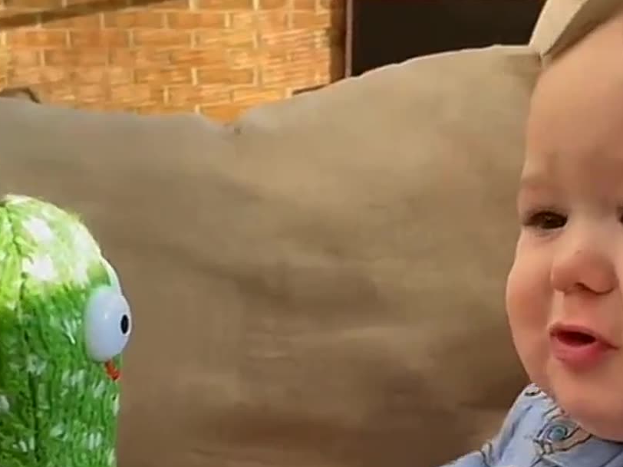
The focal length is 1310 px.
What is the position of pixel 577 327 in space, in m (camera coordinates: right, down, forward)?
(0.11, 0.04, 0.53)

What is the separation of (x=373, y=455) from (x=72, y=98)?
0.28 meters

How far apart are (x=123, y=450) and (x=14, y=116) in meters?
0.21

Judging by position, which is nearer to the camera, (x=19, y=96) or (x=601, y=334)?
(x=601, y=334)

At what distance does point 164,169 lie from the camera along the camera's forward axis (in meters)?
0.76

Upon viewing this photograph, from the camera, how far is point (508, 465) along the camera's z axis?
60 centimetres

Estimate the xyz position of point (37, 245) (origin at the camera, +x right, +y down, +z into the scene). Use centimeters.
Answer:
(-10, 0, 46)

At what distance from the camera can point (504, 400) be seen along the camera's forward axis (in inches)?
27.6

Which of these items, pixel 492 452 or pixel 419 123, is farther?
pixel 419 123

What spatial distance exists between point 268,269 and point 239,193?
0.05m

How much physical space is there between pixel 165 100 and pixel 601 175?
364mm

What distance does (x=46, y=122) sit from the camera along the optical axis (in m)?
0.77

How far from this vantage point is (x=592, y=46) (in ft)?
1.75

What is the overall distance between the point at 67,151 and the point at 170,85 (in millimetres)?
104

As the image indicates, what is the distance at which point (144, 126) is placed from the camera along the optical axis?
2.53 ft

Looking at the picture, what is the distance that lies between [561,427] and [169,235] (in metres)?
0.27

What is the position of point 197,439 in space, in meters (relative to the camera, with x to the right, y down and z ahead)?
(-0.06, 0.11, 0.73)

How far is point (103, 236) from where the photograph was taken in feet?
2.36

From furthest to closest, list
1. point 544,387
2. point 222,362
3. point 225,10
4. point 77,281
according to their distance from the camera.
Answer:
point 225,10
point 222,362
point 544,387
point 77,281

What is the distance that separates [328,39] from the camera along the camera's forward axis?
84 centimetres

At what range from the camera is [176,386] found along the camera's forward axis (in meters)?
0.73

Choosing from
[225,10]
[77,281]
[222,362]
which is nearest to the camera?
[77,281]

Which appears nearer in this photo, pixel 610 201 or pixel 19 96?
pixel 610 201
